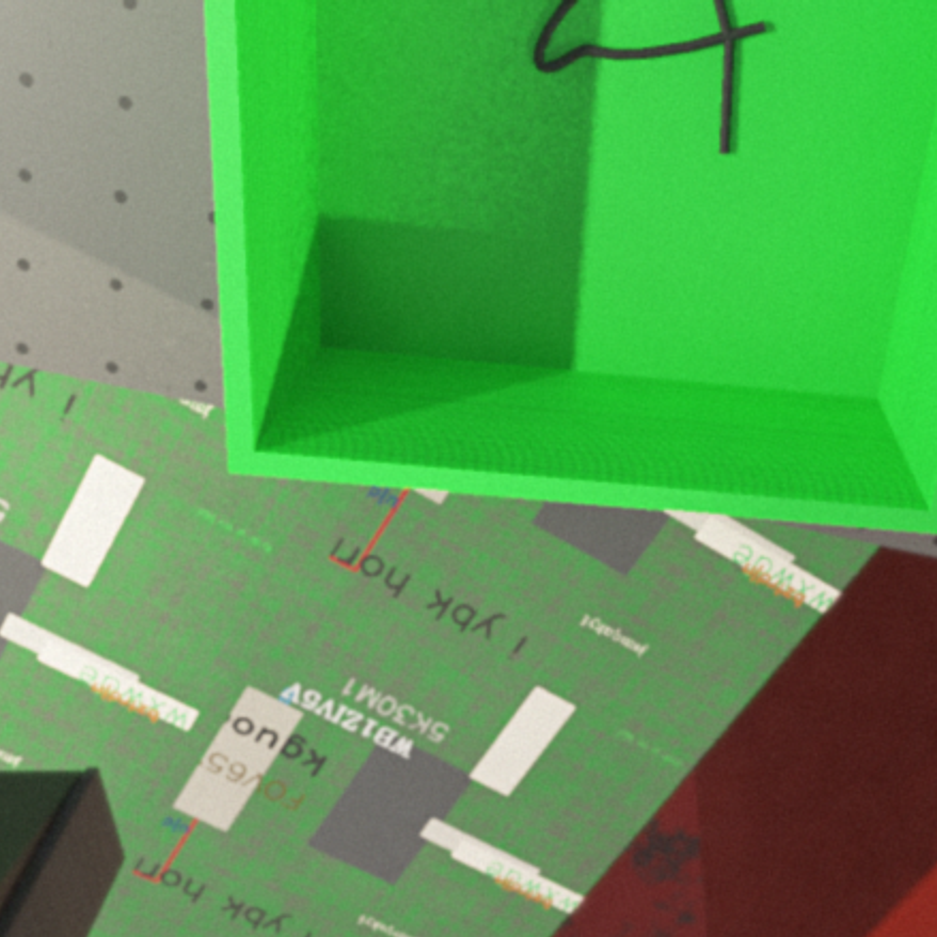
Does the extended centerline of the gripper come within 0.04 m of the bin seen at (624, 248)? No.
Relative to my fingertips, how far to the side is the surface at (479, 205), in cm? My estimate is 5.3 cm left.
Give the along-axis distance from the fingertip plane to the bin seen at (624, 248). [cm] 28.9 cm ahead.
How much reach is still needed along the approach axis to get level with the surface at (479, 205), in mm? Estimated 289 mm.
